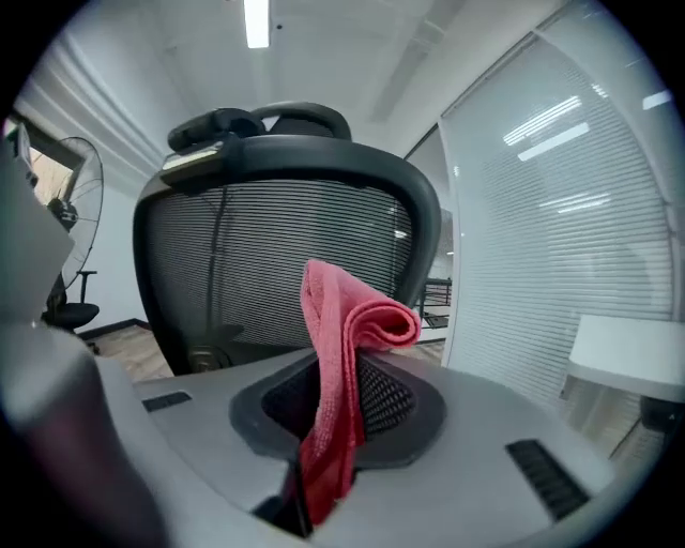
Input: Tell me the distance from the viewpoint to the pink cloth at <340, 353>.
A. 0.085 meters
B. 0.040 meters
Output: A
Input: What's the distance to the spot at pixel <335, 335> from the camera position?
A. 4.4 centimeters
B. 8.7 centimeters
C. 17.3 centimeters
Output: B
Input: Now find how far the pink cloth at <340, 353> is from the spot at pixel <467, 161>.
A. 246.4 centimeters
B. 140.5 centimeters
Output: B
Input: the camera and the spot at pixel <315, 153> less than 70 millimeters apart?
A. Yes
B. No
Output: B
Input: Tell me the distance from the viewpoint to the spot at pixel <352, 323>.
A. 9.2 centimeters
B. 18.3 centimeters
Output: A
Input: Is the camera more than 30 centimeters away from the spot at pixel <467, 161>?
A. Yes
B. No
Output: A
